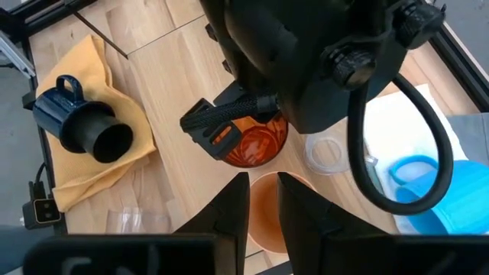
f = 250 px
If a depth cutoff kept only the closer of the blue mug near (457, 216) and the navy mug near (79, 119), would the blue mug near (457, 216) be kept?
yes
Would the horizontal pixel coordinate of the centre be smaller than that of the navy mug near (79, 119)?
no
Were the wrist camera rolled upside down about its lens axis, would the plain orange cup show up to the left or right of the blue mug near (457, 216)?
right
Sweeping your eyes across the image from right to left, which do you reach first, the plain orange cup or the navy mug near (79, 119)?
the plain orange cup
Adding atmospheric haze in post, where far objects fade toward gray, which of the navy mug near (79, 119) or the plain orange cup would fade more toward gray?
the navy mug
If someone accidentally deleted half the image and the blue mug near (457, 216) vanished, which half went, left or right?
right
